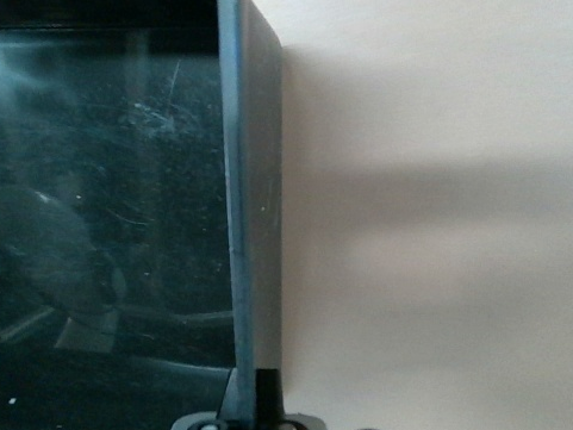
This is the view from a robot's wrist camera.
* **true distance the spot at pixel <486, 251> to the spot at pixel <37, 284>:** 22 cm.
* **depth to the spot at pixel <181, 237>:** 21 cm.
* **the spot at pixel <175, 384> camera distance:** 23 cm.
